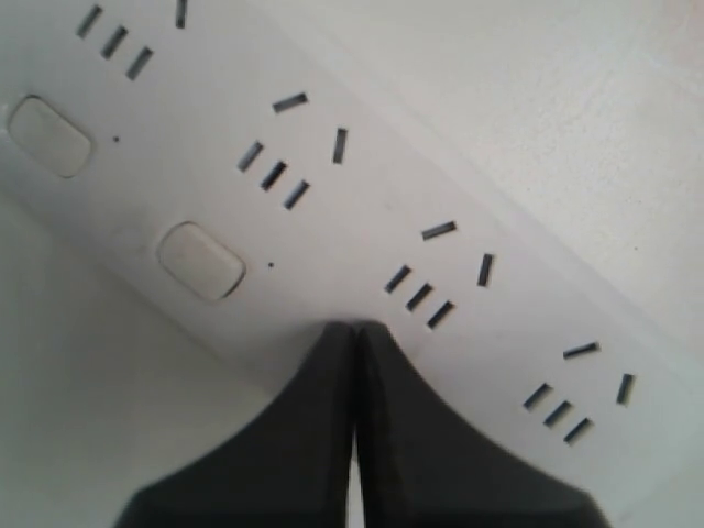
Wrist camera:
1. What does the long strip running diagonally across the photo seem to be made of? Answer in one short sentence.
It seems to be made of smooth plastic.
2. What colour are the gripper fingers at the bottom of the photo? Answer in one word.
Black
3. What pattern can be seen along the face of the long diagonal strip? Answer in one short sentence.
It has repeating groups of short dark slots, some parallel and some angled.
4. Depth estimate for the strip seen at x=363, y=208, please. In mm, please.
119
